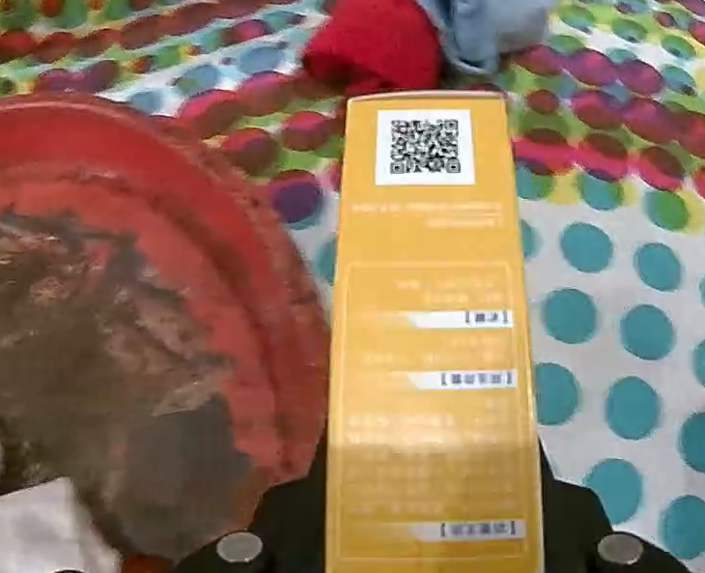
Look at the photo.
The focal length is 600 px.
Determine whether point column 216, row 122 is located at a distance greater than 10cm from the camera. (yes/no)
yes

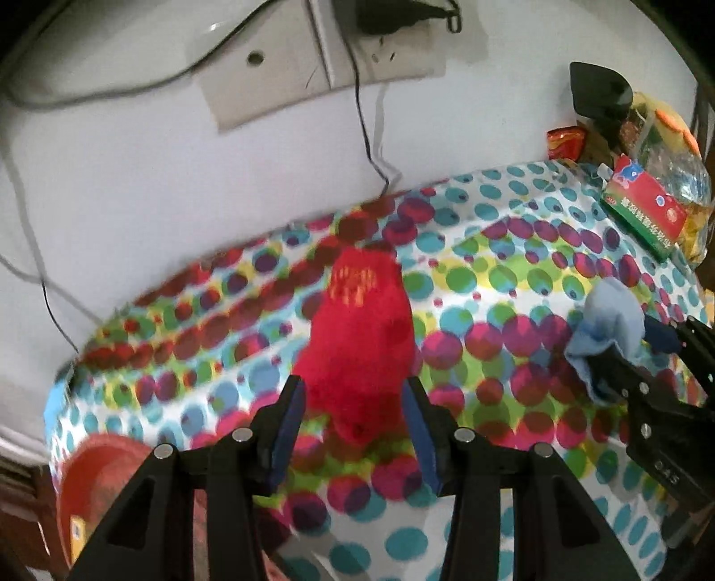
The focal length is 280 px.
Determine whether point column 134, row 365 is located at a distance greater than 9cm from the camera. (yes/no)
yes

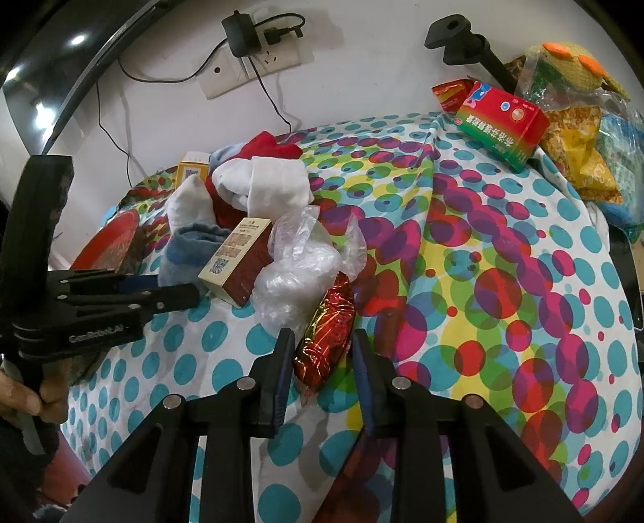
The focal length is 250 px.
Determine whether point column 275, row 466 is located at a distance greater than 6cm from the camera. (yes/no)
yes

